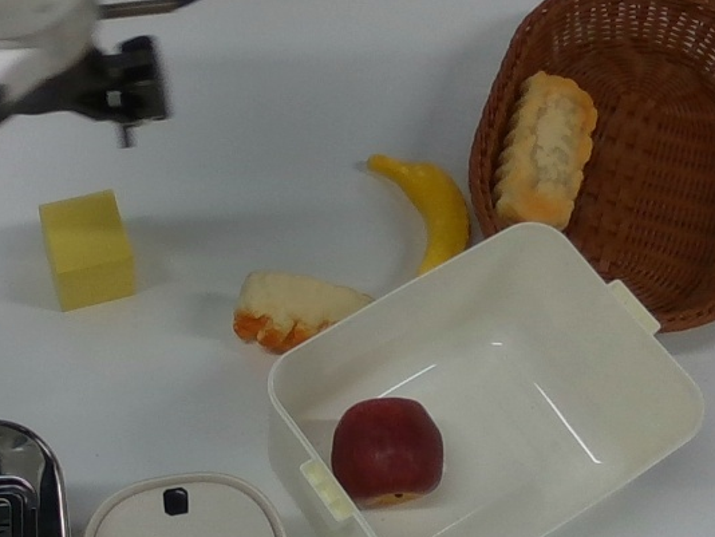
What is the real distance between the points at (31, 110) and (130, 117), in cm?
9.4
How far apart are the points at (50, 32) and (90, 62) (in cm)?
8.7
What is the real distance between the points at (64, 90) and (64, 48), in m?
0.053
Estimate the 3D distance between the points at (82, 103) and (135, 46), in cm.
4.7
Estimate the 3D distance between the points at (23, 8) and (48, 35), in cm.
2.8
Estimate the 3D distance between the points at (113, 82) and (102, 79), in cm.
4.0
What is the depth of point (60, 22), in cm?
57.5
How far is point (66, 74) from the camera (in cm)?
64.1
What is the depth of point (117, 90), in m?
0.742
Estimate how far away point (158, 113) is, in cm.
73.3
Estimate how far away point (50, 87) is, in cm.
64.3
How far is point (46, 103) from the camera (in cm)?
65.8
